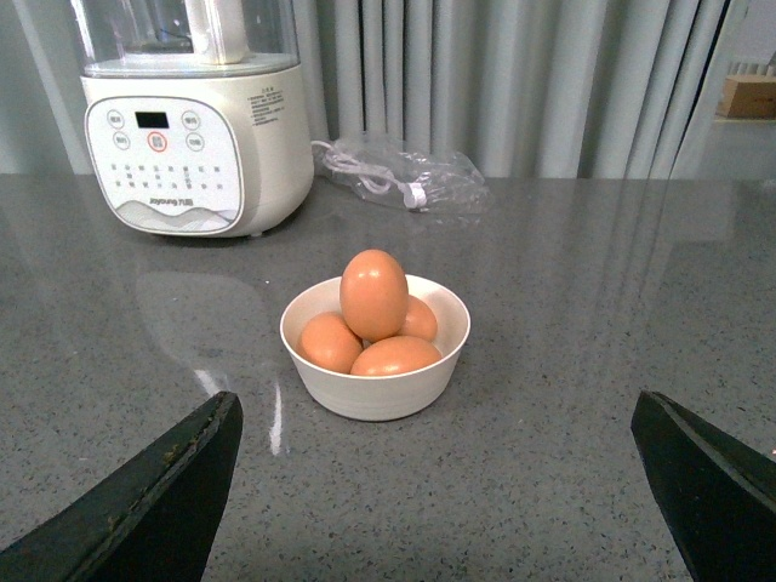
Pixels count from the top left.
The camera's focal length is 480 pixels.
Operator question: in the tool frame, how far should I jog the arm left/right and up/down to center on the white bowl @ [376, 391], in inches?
0.6 in left, then 4.2 in down
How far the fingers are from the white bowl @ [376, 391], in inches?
6.5 in
